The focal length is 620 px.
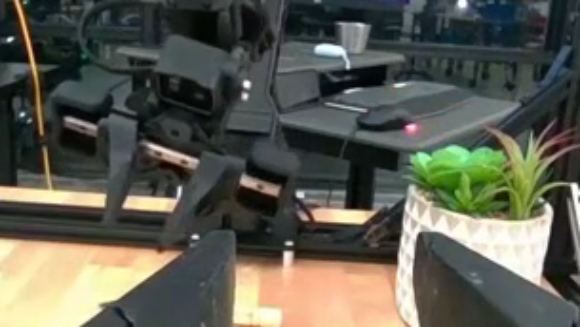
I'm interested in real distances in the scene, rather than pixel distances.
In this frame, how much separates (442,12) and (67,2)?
2154 mm

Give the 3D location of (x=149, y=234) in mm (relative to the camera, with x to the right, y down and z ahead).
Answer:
(-167, 84, 723)

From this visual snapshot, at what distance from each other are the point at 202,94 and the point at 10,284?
0.332 m

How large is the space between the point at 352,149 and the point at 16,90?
154.3cm

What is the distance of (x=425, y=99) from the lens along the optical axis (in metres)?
1.364

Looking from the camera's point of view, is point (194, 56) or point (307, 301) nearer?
point (194, 56)

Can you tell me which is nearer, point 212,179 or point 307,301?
point 212,179

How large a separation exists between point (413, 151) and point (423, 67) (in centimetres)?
262.8

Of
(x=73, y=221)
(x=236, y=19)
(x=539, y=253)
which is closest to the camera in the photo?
(x=236, y=19)

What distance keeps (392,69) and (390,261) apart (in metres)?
0.921

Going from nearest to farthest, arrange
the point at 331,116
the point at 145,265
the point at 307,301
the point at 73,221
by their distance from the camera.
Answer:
the point at 307,301 → the point at 145,265 → the point at 73,221 → the point at 331,116

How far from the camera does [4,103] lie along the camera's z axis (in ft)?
6.986

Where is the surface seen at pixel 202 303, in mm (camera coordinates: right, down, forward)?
(-11, 17, 76)

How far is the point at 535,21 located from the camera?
3.569 meters

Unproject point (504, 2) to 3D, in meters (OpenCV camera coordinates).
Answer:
(1.221, -0.918, 3.532)

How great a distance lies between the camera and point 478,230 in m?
0.524

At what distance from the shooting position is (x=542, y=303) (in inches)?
3.09

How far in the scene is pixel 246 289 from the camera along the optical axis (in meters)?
0.632

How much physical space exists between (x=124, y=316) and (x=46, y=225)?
2.336 feet

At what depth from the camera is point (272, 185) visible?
0.464 metres

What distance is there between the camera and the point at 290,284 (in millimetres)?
654

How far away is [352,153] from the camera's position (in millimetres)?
1087

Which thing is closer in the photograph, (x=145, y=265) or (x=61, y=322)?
(x=61, y=322)
